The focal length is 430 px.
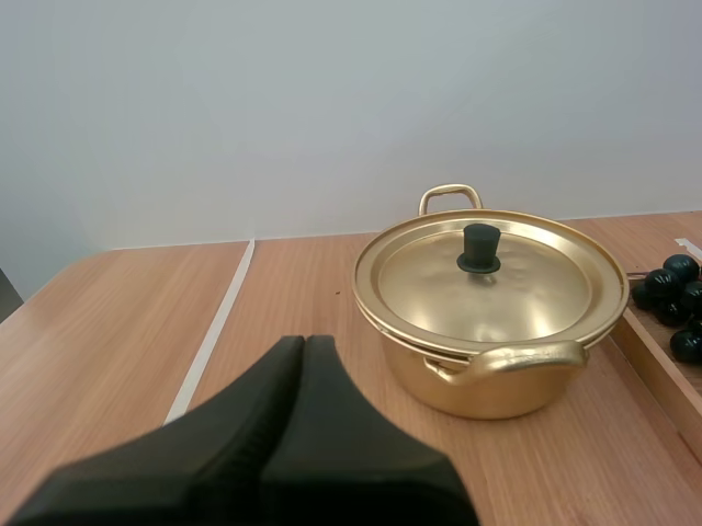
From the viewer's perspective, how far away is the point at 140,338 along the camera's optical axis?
1.210 ft

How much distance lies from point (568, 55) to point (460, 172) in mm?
147

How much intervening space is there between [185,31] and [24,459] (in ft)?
1.21

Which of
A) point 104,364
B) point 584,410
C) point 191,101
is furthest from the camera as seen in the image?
point 191,101

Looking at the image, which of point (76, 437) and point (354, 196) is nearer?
point (76, 437)

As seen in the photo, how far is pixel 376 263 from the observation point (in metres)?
0.30

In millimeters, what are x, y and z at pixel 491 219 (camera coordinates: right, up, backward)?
(105, 33, -337)

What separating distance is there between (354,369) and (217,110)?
298 millimetres

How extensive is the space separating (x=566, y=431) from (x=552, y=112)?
315 millimetres

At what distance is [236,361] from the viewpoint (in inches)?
13.15

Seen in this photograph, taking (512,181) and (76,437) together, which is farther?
(512,181)

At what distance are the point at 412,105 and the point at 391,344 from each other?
267 mm

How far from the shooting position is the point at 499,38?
395mm

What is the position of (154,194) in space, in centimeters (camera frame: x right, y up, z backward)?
(-23.3, 7.7, -48.4)

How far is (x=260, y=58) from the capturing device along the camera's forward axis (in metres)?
0.41

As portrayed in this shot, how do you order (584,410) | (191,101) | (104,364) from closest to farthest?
(584,410) < (104,364) < (191,101)

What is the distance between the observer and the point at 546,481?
0.23 meters

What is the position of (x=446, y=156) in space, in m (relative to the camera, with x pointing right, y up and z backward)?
(0.094, 0.113, -0.454)

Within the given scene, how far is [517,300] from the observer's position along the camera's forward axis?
24.8cm

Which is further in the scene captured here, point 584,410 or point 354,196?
point 354,196

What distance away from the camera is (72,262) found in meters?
0.53

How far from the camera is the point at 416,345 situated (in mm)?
231

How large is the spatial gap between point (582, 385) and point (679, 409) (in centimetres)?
5.3
